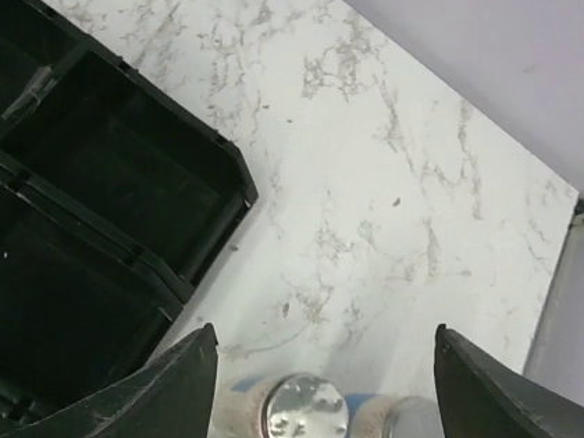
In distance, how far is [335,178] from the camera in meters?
0.567

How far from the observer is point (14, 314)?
1.410ft

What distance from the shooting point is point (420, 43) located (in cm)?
64.4

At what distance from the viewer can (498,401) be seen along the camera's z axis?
8.9cm

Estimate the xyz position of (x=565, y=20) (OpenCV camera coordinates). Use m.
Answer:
(0.271, -0.197, 0.536)

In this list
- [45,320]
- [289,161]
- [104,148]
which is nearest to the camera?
[45,320]

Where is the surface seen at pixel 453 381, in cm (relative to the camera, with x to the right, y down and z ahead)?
(3.7, 3.8, 12.1)

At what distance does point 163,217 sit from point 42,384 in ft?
0.543

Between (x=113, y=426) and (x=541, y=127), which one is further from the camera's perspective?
(x=541, y=127)

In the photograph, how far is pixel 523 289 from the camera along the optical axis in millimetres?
616

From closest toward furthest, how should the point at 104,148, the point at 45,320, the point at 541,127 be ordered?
the point at 45,320 → the point at 104,148 → the point at 541,127

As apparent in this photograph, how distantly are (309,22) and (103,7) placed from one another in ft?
0.686

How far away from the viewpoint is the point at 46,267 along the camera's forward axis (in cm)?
44.7

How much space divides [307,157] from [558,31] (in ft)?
0.935

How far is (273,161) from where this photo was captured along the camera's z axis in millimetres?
547

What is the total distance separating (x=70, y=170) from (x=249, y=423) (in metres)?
0.265

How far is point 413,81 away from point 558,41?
0.521ft

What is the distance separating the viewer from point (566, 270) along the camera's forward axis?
0.678 m

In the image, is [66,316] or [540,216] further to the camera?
[540,216]

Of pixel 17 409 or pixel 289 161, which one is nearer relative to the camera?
pixel 17 409

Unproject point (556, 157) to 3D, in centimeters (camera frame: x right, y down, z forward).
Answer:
(33.9, -7.9, 68.1)

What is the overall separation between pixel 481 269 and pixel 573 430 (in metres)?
0.557

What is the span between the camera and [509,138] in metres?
0.673
